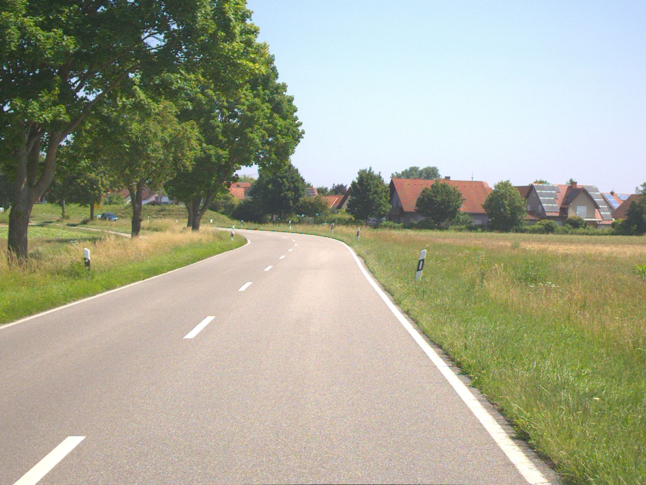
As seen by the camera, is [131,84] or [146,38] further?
[131,84]

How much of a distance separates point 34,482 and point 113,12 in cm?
3431

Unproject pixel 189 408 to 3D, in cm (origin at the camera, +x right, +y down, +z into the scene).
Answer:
(-108, 133, 1118)

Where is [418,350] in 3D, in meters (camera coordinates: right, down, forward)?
(1.12, 1.26, 16.31)

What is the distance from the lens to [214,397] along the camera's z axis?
11840 mm

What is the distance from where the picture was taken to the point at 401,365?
1466cm

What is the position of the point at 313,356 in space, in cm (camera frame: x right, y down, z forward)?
(-10, 127, 1553)

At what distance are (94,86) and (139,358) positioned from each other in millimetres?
21914

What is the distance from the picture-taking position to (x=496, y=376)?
42.4ft

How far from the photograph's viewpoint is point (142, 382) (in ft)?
42.5

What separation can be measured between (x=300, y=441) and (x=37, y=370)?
5.22 metres

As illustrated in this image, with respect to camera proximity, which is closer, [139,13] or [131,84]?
[139,13]

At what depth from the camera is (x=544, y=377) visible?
11761 millimetres

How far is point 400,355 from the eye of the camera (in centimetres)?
1567

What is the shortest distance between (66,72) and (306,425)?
25.7 meters

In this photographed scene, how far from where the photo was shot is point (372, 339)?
17758 mm

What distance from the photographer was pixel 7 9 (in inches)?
1236

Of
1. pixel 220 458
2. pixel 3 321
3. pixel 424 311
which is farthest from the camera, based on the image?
pixel 424 311

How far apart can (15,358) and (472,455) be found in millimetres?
7458

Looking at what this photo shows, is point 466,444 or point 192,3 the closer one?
point 466,444

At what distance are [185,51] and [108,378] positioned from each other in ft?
75.1

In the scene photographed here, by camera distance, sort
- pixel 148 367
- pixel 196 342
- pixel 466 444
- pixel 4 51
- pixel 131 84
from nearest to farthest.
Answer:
pixel 466 444, pixel 148 367, pixel 196 342, pixel 4 51, pixel 131 84

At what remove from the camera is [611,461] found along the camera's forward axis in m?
7.46
